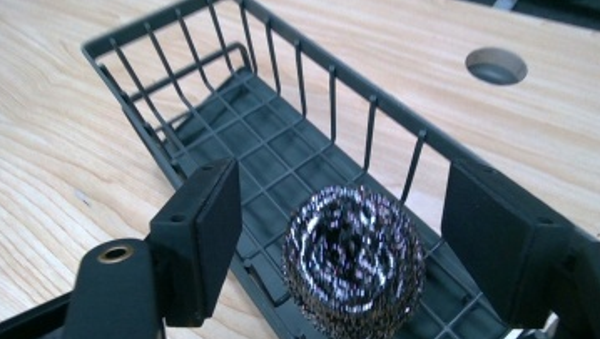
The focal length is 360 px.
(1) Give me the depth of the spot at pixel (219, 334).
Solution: approx. 199 millimeters
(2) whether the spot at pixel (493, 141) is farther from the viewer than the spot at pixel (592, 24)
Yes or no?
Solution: no
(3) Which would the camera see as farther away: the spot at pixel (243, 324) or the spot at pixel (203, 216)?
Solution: the spot at pixel (243, 324)
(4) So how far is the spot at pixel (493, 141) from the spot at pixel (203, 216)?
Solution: approx. 243 millimeters
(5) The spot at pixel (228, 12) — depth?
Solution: approx. 384 millimeters
